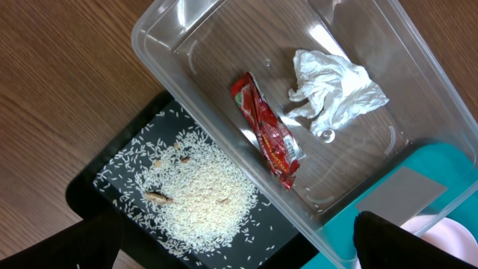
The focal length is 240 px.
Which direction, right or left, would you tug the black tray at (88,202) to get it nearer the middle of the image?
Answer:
right
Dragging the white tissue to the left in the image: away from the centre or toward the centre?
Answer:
toward the centre
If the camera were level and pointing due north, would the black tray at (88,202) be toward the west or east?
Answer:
west
